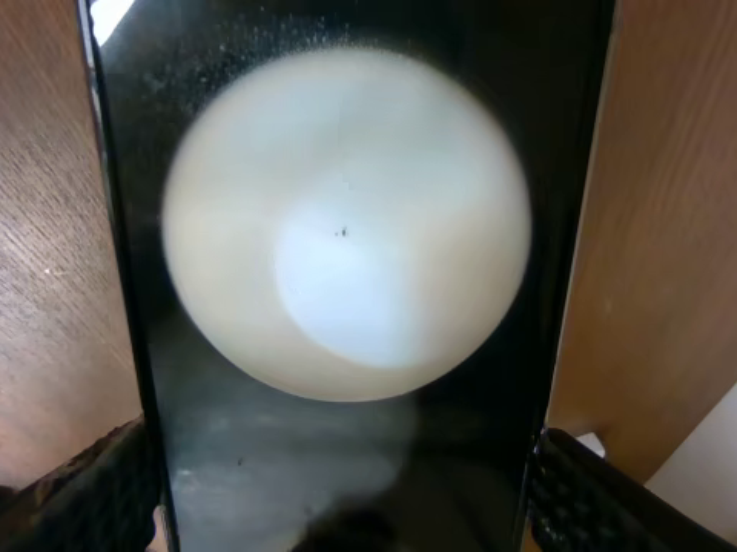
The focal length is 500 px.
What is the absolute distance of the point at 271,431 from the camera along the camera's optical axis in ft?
0.295

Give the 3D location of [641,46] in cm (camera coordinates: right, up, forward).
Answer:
(12.6, 10.7, 23.3)

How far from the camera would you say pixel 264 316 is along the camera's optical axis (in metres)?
0.080

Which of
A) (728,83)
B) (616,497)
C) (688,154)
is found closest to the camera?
(616,497)

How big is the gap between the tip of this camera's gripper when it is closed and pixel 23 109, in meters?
0.176

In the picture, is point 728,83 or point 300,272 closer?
point 300,272

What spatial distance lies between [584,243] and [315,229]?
296 millimetres

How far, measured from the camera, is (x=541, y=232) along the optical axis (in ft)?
0.253

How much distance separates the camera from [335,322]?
8.1 centimetres

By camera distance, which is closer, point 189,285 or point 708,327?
point 189,285

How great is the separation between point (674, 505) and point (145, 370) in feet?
3.350

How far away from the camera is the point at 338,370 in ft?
0.275

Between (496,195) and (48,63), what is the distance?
0.174 meters

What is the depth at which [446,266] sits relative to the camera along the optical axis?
0.256ft

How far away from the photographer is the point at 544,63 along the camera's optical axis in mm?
69

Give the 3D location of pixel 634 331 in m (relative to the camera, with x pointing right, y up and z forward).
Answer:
(0.237, -0.050, 0.449)

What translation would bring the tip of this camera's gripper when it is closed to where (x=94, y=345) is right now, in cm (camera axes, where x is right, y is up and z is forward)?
(-15.0, -0.5, 17.9)

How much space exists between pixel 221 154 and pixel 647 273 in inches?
15.27

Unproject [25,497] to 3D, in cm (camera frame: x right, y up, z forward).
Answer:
(-4.5, -2.9, 6.3)

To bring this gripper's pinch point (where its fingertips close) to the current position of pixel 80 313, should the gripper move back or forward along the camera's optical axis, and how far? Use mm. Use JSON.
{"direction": "forward", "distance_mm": 159}

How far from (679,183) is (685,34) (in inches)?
4.15

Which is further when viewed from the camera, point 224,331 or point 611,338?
point 611,338

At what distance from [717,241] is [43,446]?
19.79 inches

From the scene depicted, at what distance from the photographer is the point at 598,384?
1.678 feet

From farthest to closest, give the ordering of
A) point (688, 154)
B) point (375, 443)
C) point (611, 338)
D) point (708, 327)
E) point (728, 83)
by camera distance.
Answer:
1. point (708, 327)
2. point (611, 338)
3. point (688, 154)
4. point (728, 83)
5. point (375, 443)

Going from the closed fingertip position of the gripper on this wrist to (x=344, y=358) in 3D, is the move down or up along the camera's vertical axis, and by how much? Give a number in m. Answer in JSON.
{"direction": "up", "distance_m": 0.020}

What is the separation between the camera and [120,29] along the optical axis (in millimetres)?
65
